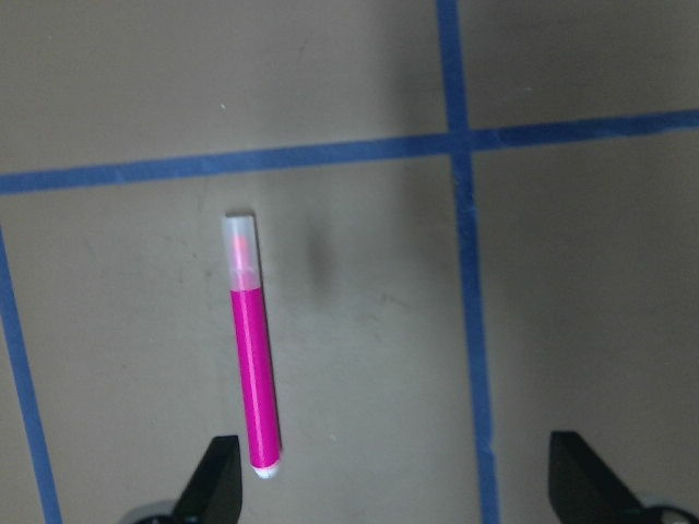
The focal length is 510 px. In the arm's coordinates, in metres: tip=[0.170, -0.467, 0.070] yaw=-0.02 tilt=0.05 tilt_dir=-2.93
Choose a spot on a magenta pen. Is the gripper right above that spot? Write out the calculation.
Magenta pen: pixel (252, 372)
Spot straight below the gripper: (387, 363)
Offset right in the picture ≈ -0.066 m
Offset up in the picture ≈ -0.006 m
Picture right, in the arm's axes = (cos(yaw), sin(yaw)) = (cos(-0.02), sin(-0.02)) = (1.000, -0.020)
Picture up, in the arm's axes = (-sin(yaw), cos(yaw)) = (0.020, 1.000)
Move = offset right × picture right + offset up × picture up = -0.066 × (1.000, -0.020) + (-0.006) × (0.020, 1.000) = (-0.066, -0.005) m
Goal = tip + move = (0.170, -0.467) + (-0.066, -0.005) = (0.104, -0.472) m
Distance to move = √((-0.066)² + (-0.005)²) = 0.066 m
Lined up (within 0.02 m)? 0.066 ≥ 0.02, so no
